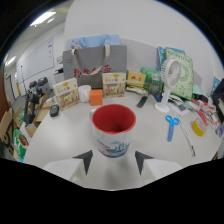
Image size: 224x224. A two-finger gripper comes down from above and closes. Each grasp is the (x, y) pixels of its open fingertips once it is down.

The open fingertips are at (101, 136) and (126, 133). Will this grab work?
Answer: No

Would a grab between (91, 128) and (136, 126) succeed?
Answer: Yes

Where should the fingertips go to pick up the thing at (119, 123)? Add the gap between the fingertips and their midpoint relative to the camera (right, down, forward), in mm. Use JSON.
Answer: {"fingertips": [[91, 127], [136, 127]], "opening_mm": 90, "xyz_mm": [3, 29, 168]}

